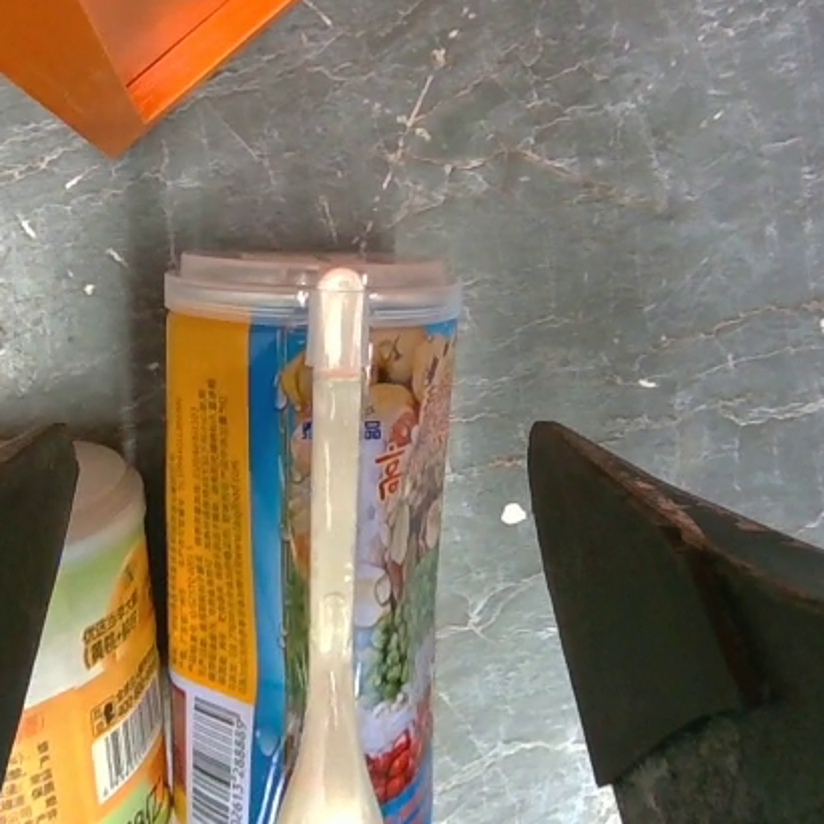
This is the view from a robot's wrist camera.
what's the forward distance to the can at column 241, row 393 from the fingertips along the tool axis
That'd be 0.008 m.

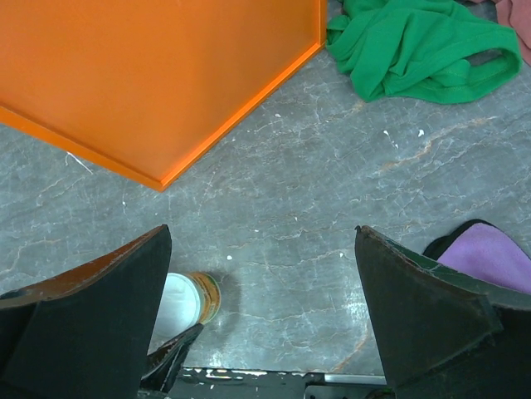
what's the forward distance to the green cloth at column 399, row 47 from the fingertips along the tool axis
That'd be 0.326 m.

